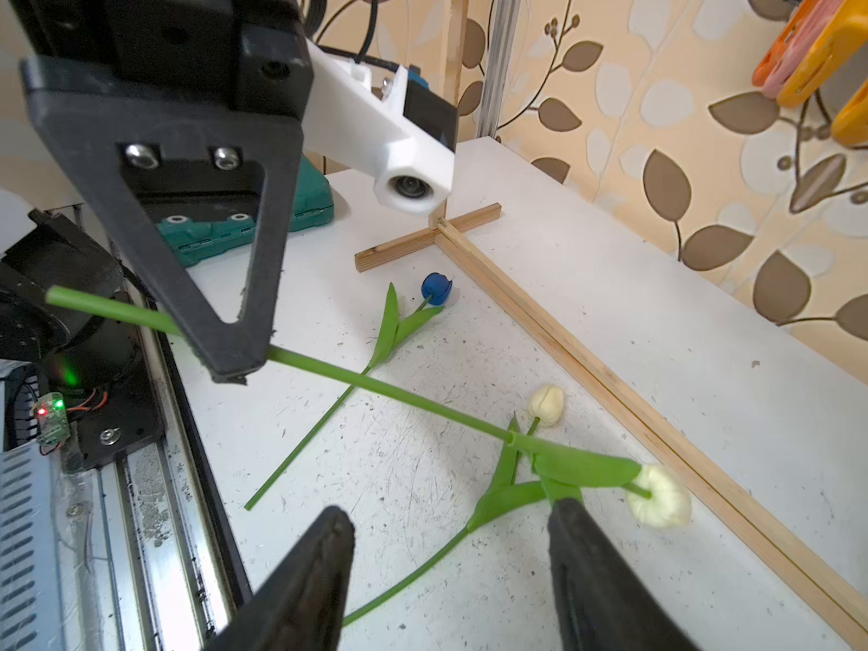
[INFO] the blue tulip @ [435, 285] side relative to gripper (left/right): Left.
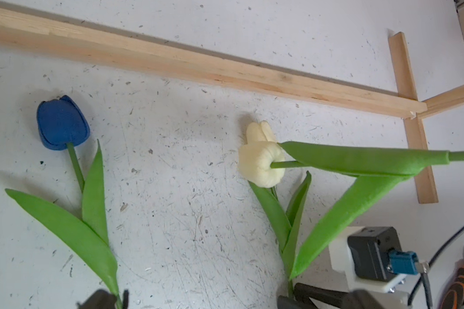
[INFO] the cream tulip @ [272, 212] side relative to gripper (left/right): Right.
